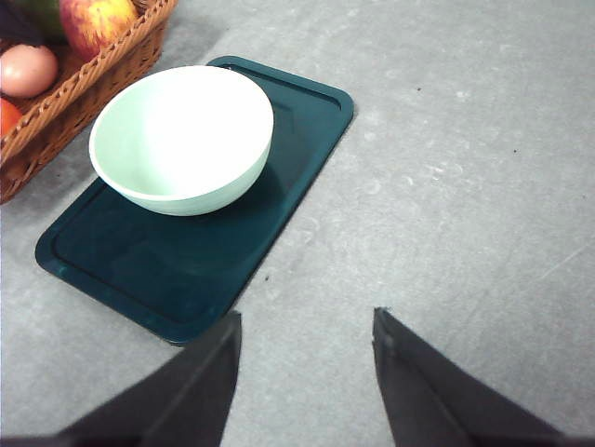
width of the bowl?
12.9 cm
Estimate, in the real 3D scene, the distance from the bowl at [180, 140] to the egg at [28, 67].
16.4 cm
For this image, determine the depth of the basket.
35.2 cm
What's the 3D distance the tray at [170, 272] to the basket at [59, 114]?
17.0 cm
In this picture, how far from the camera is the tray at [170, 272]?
31.2 cm
